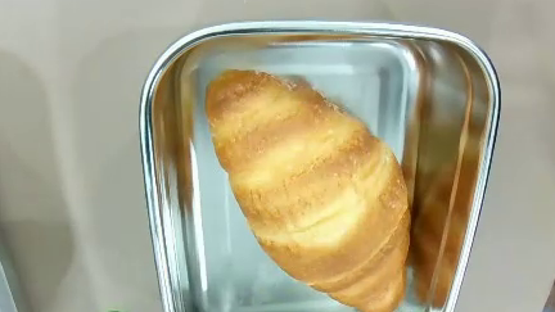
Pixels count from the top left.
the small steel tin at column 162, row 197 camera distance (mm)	166
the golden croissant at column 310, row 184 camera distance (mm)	173
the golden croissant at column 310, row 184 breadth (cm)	6.4
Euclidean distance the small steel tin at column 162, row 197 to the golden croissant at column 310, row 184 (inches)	2.1
